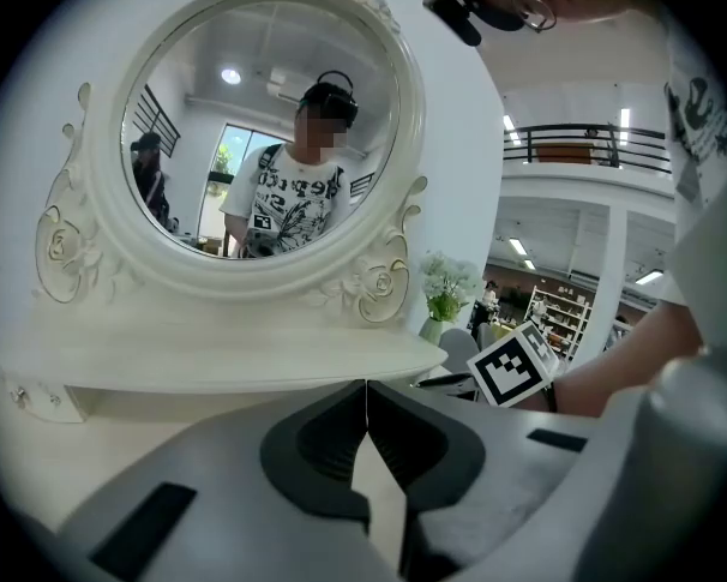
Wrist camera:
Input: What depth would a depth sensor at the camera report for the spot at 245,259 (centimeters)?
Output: 21.8 cm
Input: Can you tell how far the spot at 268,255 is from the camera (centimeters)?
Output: 23.7 cm
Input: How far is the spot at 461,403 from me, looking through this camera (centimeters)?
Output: 6.9 cm
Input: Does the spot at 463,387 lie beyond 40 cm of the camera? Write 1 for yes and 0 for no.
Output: 0
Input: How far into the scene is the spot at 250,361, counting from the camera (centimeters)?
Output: 18.4 cm
